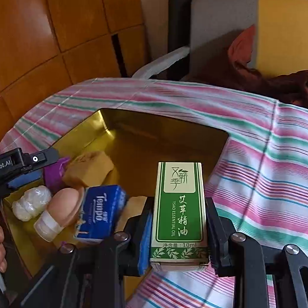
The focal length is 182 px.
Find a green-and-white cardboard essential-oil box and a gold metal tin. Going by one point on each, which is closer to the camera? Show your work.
Green-and-white cardboard essential-oil box: pixel (179, 214), depth ≈ 9.8 cm
Gold metal tin: pixel (132, 125), depth ≈ 33.2 cm
Comparison: 9.8 < 33.2
Answer: green-and-white cardboard essential-oil box
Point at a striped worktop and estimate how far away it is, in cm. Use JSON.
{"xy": [283, 214], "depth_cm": 18.6}
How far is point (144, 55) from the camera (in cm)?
125.9
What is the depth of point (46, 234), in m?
0.170
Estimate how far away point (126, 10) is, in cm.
92.8
